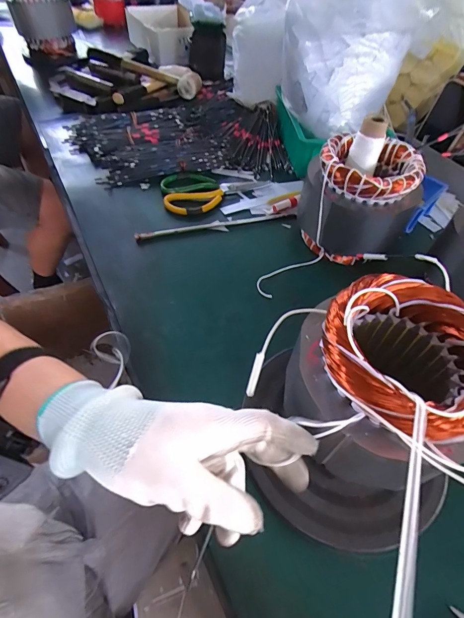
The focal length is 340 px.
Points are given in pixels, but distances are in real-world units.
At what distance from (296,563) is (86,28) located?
1451 millimetres

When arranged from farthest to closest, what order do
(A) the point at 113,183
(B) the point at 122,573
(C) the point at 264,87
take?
1. (C) the point at 264,87
2. (A) the point at 113,183
3. (B) the point at 122,573

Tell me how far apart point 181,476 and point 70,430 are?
0.074 meters

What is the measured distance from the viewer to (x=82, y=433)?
8.16 inches

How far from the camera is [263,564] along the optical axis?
10.85 inches

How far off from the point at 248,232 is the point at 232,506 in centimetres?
42.5

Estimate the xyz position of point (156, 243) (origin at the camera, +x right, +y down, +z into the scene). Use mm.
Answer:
(-115, -100, 521)

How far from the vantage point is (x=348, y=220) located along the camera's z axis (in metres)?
0.450

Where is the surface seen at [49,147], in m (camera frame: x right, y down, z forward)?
(-0.354, -0.314, 0.663)

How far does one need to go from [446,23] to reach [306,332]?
720mm

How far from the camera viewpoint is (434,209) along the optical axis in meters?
0.595

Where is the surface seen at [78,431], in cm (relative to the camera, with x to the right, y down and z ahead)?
(-9.3, 7.5, 20.8)

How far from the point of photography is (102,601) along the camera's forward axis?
0.409 metres

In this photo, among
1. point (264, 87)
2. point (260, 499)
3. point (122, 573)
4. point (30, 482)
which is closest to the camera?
point (260, 499)

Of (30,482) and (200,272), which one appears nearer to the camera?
(30,482)

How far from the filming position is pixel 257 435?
235 mm

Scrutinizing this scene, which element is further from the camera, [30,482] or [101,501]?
[101,501]

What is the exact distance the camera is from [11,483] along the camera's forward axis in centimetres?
25.4

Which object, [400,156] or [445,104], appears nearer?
[400,156]

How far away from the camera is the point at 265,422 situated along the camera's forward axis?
24.2 centimetres

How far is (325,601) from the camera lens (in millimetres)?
258

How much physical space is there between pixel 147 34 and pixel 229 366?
1.028 meters

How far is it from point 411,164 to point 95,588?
0.641 meters
